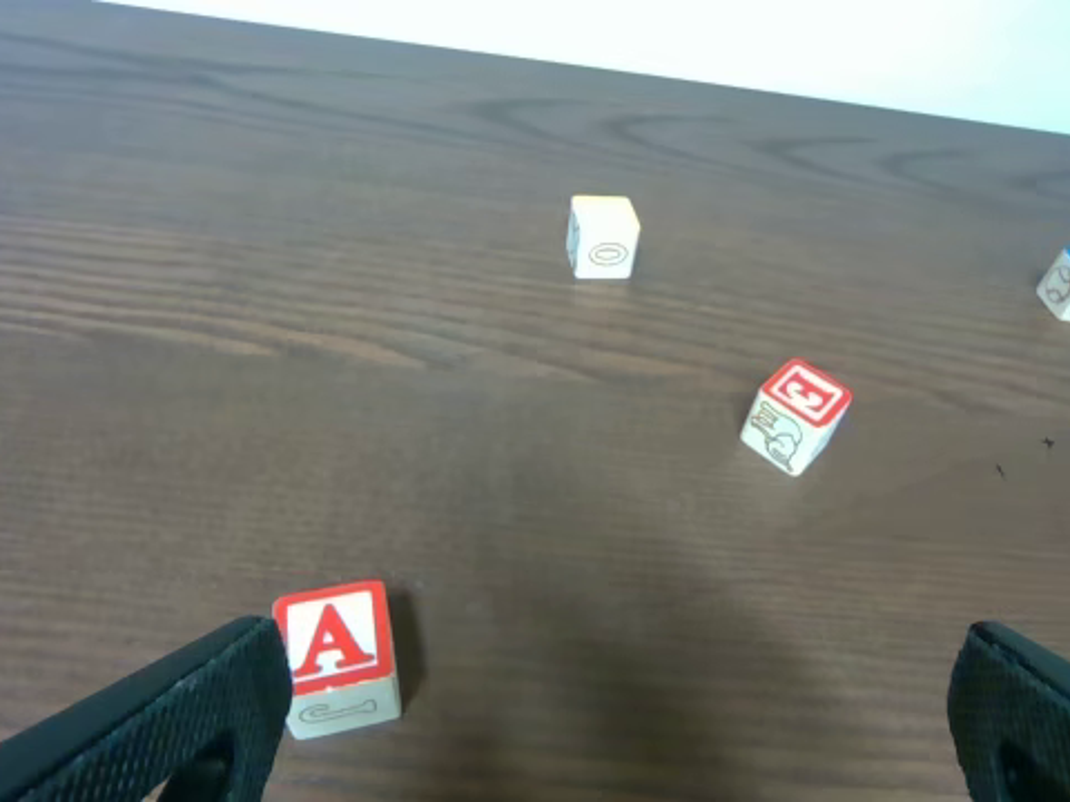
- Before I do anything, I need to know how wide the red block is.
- Roughly 1.3 inches
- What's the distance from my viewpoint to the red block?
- Roughly 11.2 inches
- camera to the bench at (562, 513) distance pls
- Roughly 10.7 inches
